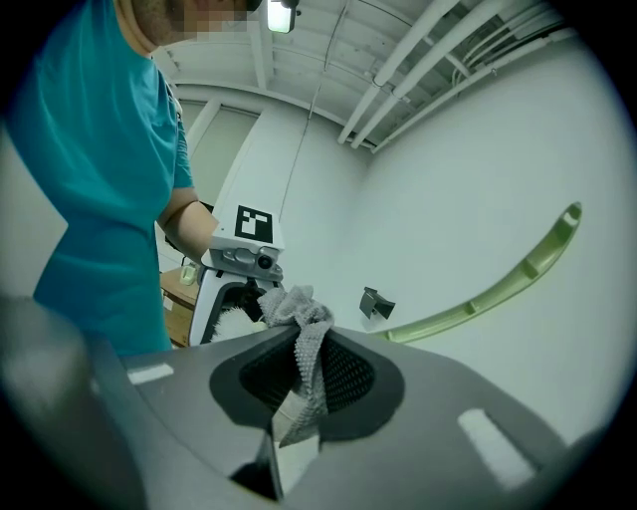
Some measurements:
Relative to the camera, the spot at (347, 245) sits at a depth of 152.8 cm.
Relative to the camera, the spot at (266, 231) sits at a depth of 19.5 cm.
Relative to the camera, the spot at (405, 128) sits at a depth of 109.0 cm.
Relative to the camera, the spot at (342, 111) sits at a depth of 143.7 cm.
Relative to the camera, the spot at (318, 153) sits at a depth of 165.8 cm.
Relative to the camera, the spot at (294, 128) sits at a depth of 156.9 cm.
